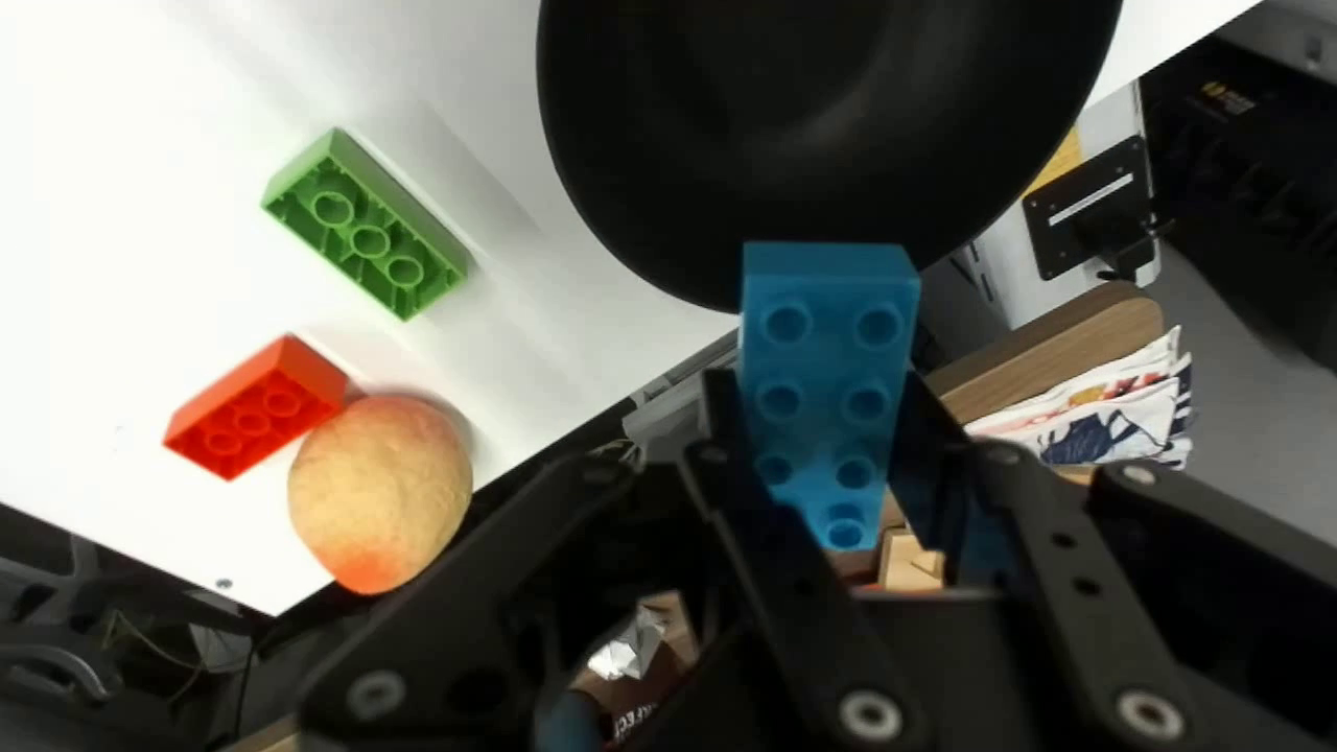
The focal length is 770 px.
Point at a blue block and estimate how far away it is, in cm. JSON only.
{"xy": [828, 290], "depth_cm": 14.3}
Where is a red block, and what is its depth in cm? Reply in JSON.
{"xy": [276, 398], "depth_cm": 30.6}
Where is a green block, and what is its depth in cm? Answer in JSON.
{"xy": [336, 196], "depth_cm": 25.5}
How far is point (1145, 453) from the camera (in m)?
0.633
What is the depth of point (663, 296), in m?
0.337
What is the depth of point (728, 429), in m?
0.138
